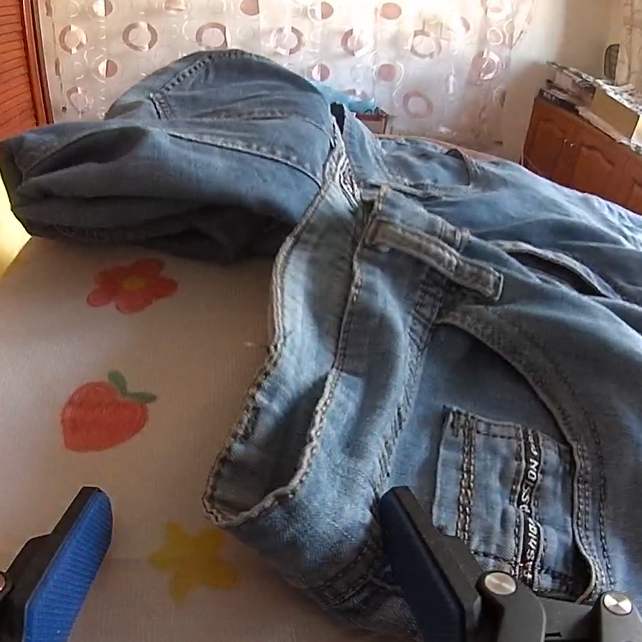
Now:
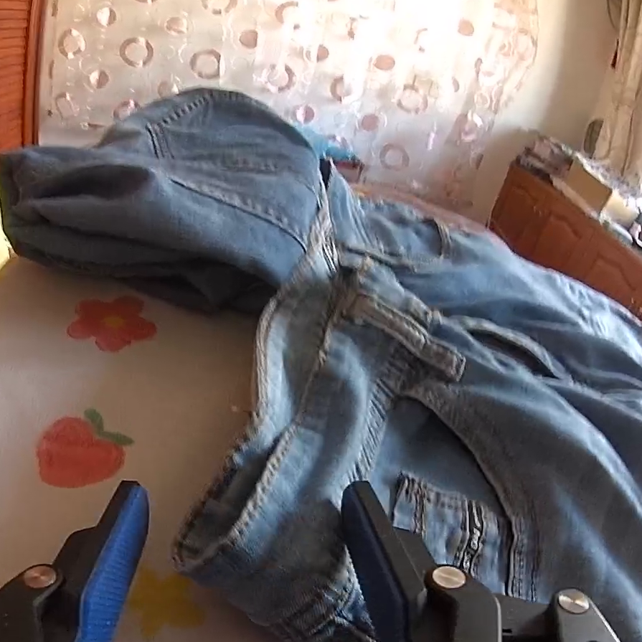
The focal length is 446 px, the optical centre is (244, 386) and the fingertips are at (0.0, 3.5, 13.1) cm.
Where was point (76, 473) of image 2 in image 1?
[101, 436]
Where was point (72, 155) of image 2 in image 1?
[69, 129]
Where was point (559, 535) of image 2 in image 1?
[626, 459]
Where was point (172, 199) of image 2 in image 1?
[170, 151]
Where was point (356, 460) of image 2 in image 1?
[398, 403]
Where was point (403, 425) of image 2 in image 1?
[443, 354]
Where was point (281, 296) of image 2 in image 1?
[298, 232]
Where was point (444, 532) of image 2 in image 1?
[497, 464]
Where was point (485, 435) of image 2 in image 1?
[534, 355]
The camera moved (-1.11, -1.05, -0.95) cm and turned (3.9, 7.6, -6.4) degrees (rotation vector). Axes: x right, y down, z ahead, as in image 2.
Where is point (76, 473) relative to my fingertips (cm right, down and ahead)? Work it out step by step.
In image 1: (101, 436)
Lens distortion: too large to triangulate
Depth ≈ 14.6 cm
Right of the camera ≈ -5.9 cm
Down from the camera ≈ 3.0 cm
Offset = (right, down, depth) − fingertips = (-5.9, 3.0, 14.6) − (0.0, 3.5, 13.1) = (-5.9, -0.5, 1.5) cm
Between the fingers? no
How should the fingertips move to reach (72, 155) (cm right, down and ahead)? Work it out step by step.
In image 1: (69, 129)
Lens distortion: large, but it mostly cancels out here
Without the rotation = (69, 129) rotated by (-3.9, -7.6, 6.4) degrees = (35, 133)
Disparity in x = 35 − 72 = -37 px
Pixels from centre = 35 − 244 = -209 px
Depth = (focal length × move right − pixels from centre × move ahead) ÷ disparity = (446 × (-1.11) − (-209) × (-0.95)) ÷ (-37) = (-495.06 − 198.55) ÷ (-37) = -693.61 ÷ (-37) = 18.7 cm
Right of the camera ≈ -8.6 cm
Down from the camera ≈ -11.4 cm
Offset = (right, down, depth) − fingertips = (-8.6, -11.4, 18.7) − (0.0, 3.5, 13.1) = (-8.6, -14.9, 5.6) cm
Between the fingers? no
